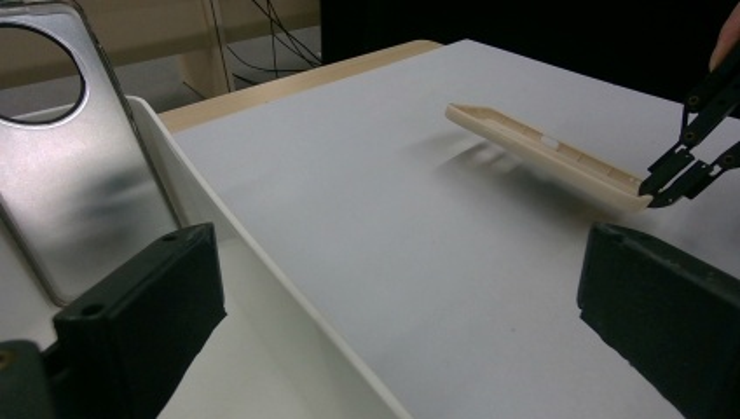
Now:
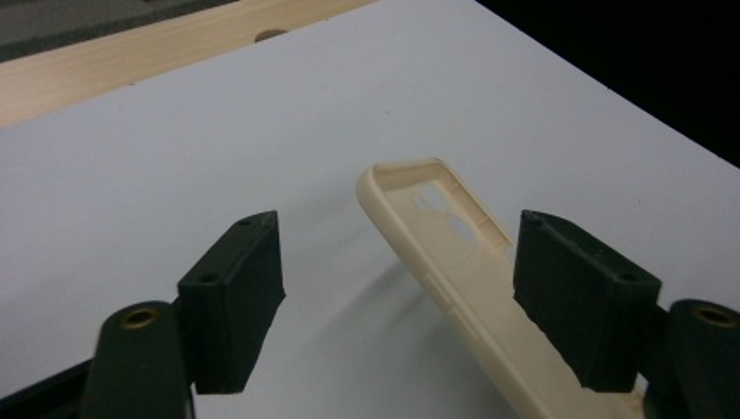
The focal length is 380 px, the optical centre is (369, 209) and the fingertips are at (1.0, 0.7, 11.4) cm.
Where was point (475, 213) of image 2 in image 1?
[519, 128]
